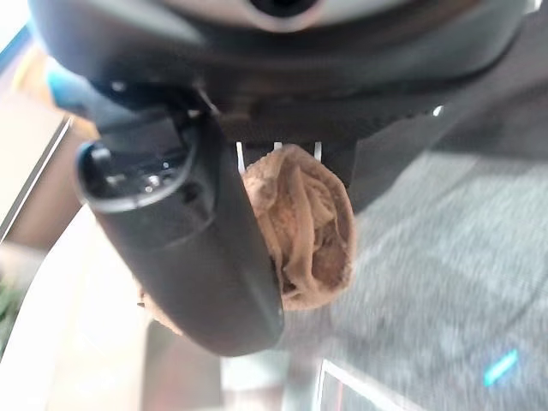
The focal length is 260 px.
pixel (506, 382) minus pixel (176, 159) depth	66 mm
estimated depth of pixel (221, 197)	65 mm
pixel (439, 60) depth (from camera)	52 mm
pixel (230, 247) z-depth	70 mm
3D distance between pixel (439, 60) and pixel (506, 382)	160 mm
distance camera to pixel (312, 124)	70 mm
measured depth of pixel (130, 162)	62 mm
